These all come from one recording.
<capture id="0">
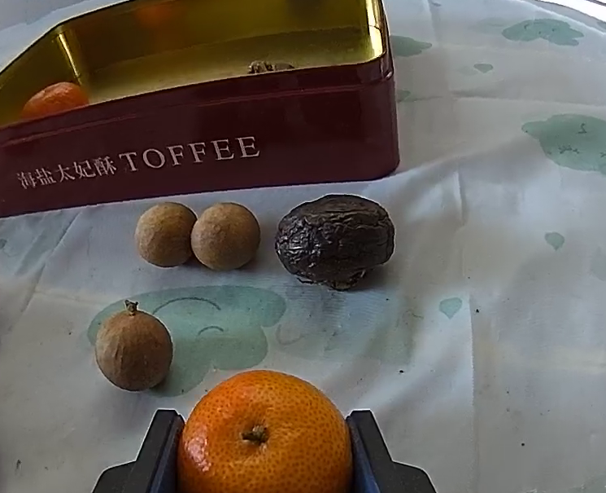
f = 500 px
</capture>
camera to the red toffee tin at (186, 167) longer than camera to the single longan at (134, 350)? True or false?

true

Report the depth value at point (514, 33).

297 millimeters

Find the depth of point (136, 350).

136 millimeters

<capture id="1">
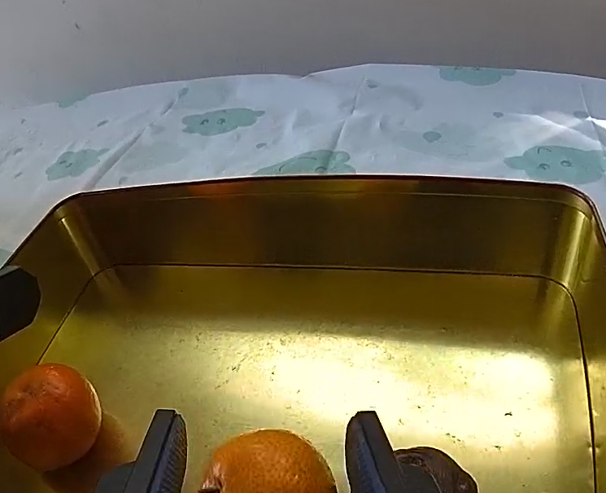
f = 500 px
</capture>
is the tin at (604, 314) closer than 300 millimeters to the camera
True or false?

true

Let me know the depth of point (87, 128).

430 millimeters

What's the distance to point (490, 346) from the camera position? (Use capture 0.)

140 millimeters

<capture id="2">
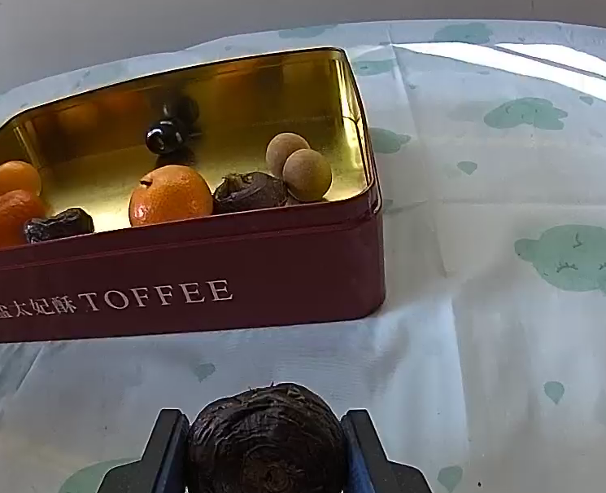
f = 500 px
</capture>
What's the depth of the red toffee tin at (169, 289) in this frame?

177 millimeters

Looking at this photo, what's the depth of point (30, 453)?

152 millimeters

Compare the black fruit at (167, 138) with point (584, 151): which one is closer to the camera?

point (584, 151)

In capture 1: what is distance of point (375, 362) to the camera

184 millimeters

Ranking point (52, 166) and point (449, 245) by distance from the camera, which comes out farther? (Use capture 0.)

point (52, 166)

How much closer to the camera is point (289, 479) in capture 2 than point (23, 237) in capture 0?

120 millimeters

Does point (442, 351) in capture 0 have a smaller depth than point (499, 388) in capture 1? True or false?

true

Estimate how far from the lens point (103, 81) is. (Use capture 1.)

659 millimeters

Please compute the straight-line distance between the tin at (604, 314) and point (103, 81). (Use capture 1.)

696 millimeters

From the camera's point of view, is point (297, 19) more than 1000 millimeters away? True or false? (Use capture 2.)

false

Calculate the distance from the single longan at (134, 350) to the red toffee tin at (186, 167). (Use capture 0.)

95 millimeters

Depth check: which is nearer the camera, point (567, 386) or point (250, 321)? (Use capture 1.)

point (567, 386)

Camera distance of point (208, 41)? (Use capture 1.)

569 millimeters

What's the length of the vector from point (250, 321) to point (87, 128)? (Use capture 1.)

316 millimeters

